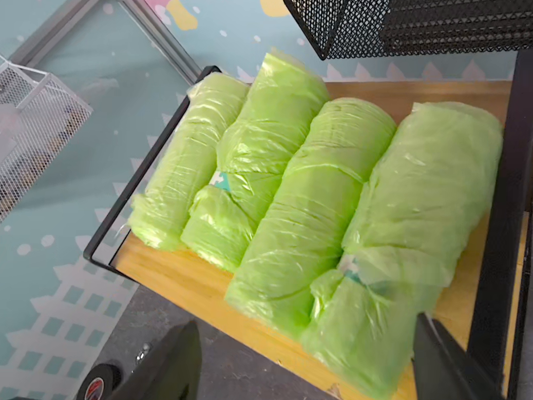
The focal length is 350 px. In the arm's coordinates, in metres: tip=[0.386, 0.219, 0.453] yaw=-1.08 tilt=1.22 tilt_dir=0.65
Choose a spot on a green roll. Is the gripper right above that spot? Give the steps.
Green roll: pixel (293, 251)
Spot straight below the gripper: (359, 388)
Error right in the image ~ -0.025 m
Error up in the image ~ 0.054 m
Image right, in the arm's axes = (cos(yaw), sin(yaw)) = (cos(-1.08), sin(-1.08)) = (0.471, -0.882)
Image up, in the arm's axes = (-sin(yaw), cos(yaw)) = (0.882, 0.471)
Move = error right * image right + error up * image up = -0.025 * (0.471, -0.882) + 0.054 * (0.882, 0.471) = (0.036, 0.047) m
Goal = tip + move = (0.386, 0.219) + (0.036, 0.047) = (0.422, 0.266) m
Distance to move = sqrt(0.036**2 + 0.047**2) = 0.059 m
Lined up (within 0.02 m)? 0.059 >= 0.02, so no
